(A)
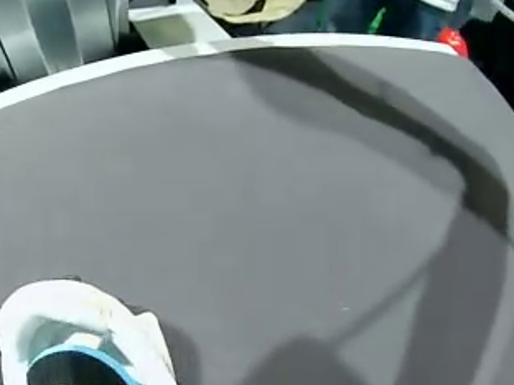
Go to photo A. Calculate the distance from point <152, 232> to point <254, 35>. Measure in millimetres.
1409 millimetres
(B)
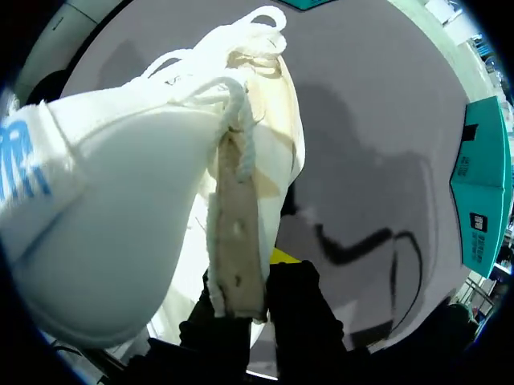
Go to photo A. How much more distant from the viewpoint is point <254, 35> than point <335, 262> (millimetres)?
1178 millimetres
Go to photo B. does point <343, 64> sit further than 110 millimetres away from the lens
yes
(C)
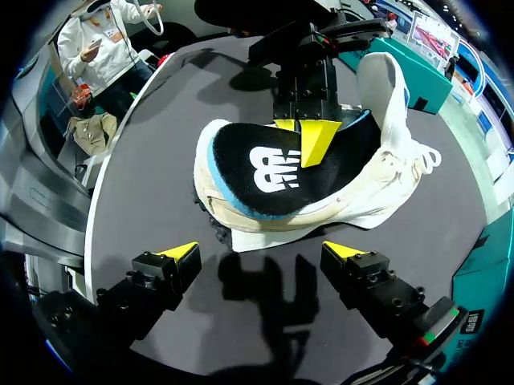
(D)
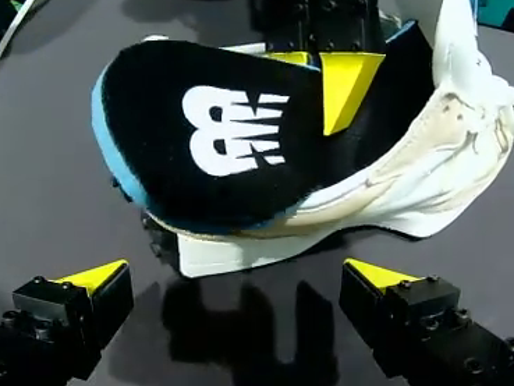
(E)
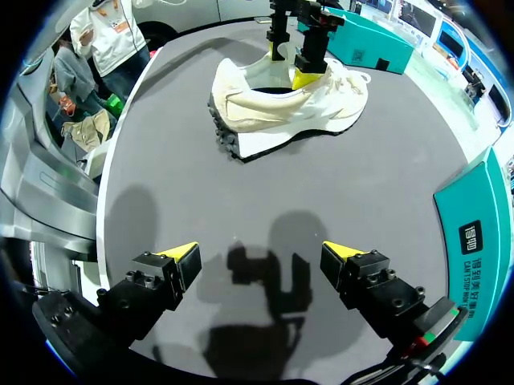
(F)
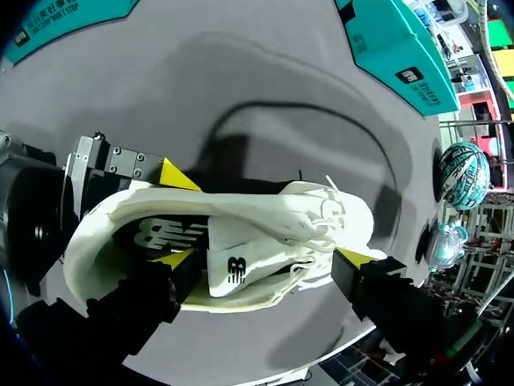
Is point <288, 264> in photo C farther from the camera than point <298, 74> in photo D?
yes
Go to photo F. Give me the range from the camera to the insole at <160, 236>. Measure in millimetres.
127 millimetres
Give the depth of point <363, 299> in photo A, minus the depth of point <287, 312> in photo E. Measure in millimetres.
110 millimetres
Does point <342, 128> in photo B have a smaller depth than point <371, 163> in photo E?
yes
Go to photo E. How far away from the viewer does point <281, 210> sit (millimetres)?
208 millimetres
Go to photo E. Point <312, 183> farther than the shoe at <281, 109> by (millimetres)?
32 millimetres
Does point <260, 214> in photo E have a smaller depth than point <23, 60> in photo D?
yes
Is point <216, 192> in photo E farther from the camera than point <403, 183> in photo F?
no
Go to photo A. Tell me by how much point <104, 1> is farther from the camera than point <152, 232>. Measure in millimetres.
320 millimetres
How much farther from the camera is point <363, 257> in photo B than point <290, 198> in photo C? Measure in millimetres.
76 millimetres
